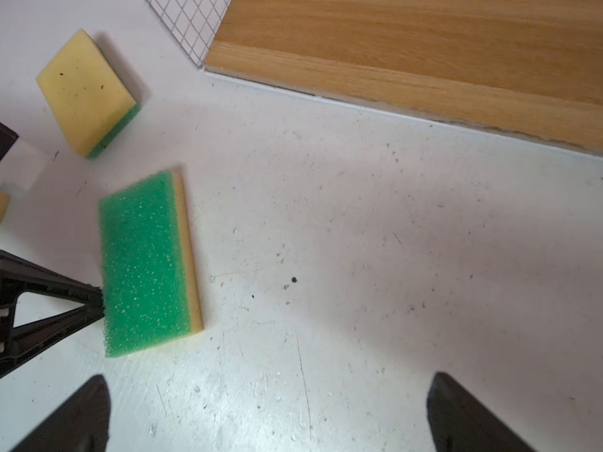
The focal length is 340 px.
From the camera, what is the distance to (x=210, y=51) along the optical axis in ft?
0.878

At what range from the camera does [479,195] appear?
20.6cm

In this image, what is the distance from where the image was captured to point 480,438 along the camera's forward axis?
0.080 metres

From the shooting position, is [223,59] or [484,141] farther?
[223,59]

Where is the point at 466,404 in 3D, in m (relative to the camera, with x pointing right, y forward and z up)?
(0.038, 0.086, -0.038)

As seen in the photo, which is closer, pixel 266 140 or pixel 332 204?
pixel 332 204

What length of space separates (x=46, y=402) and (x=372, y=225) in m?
0.280

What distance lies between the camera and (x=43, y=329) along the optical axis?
0.219 metres

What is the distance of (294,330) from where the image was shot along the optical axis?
0.218 m

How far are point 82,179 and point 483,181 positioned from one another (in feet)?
1.061

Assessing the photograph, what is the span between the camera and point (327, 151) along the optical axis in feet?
0.775

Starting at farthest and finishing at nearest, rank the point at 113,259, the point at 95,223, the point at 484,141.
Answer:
the point at 95,223 > the point at 113,259 > the point at 484,141

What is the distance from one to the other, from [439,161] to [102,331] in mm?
271

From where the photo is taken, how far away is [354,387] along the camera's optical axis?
0.203 meters

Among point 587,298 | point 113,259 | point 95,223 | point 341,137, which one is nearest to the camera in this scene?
point 587,298

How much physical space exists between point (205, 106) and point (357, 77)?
0.128 metres

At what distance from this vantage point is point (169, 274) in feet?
0.785

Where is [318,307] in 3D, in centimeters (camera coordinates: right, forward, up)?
(0.9, 21.7, -4.7)

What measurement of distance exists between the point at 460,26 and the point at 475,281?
0.481 feet

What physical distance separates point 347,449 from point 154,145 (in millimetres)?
251

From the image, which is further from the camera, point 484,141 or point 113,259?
point 113,259

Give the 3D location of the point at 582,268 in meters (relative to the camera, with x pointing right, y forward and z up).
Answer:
(0.140, 0.187, -0.019)

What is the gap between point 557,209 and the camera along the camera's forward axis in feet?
0.640
